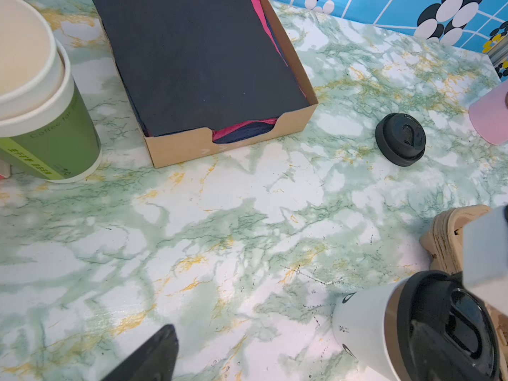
Operator: Pushing the black lid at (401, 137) in a straight line until it touches the white paper cup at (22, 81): which way does the black lid travel in the camera's view, left or right?
Robot: left
Operator: Would the black lid lead if the black lid and the white paper cup got reeled in toward the camera together?
Robot: no
Operator: The black lid would linger in the frame longest under a pan in which direction, right or left?
Robot: right
Operator: If two balls were rolled at equal speed straight from the camera, one to the black lid and one to the white paper cup, which object would be hit first, the white paper cup or the black lid?
Robot: the white paper cup
